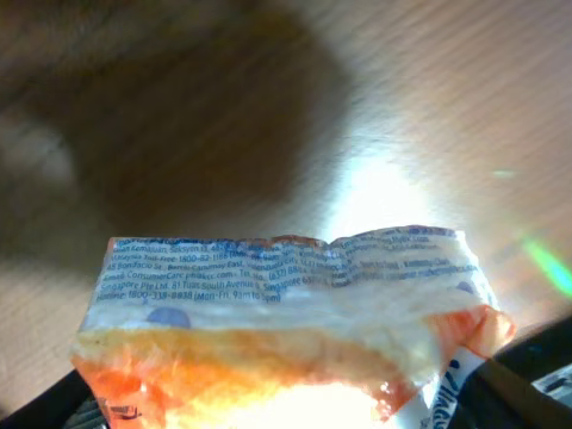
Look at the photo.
pixel [532, 19] camera range	0.087 m
measured distance pixel [209, 28] to pixel [459, 64]	0.058 m
closest between pixel [549, 342] and pixel [209, 28]	Pixel [209, 28]
camera distance difference pixel [510, 366] vs pixel [467, 386]	0.258 m
measured depth of pixel [459, 64]	0.089 m
